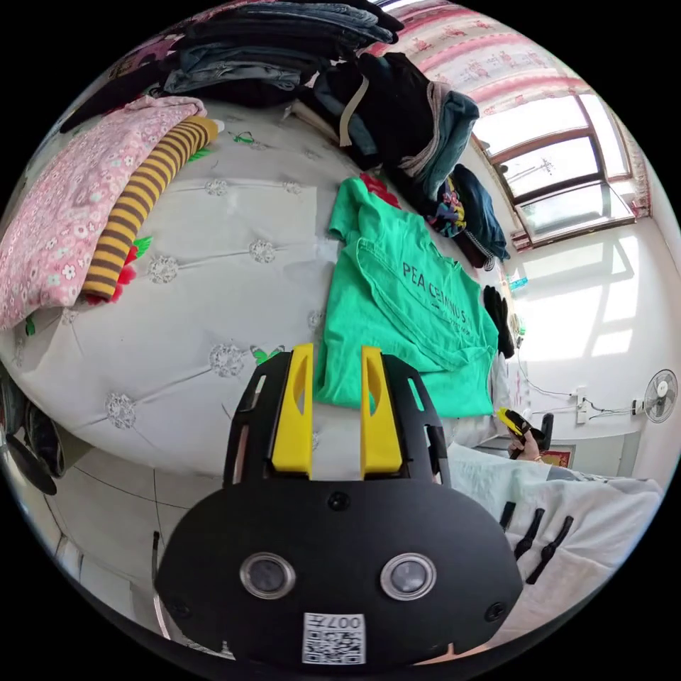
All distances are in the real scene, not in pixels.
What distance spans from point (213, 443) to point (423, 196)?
0.735 meters

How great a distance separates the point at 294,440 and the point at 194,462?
0.577 ft

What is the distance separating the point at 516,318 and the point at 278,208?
88.75 inches

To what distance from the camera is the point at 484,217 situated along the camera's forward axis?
521mm

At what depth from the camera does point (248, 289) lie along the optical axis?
0.210 meters

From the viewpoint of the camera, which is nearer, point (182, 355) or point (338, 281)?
point (182, 355)

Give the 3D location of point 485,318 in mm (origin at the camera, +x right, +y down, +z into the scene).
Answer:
(517, -100, 611)

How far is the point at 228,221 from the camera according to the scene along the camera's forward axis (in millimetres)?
201

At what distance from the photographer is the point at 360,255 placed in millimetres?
298

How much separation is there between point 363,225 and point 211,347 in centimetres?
29.8

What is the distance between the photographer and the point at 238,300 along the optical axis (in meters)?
0.202

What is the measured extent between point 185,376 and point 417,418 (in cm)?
19.9

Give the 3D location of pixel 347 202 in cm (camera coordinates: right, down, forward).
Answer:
(0.8, -26.9, 31.8)

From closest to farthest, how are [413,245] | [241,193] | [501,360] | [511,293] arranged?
[241,193] < [413,245] < [501,360] < [511,293]

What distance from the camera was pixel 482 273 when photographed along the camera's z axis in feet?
2.978

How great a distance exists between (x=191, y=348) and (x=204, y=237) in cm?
13.4

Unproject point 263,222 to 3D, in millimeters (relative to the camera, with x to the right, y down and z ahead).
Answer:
(-109, -170, 231)

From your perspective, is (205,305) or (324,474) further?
(324,474)

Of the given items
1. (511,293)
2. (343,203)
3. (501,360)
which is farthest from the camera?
(511,293)

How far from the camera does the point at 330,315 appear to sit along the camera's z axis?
10.10 inches

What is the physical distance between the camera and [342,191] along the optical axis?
31.9 cm

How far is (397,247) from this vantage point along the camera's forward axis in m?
0.369

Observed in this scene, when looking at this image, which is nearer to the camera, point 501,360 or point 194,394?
point 194,394
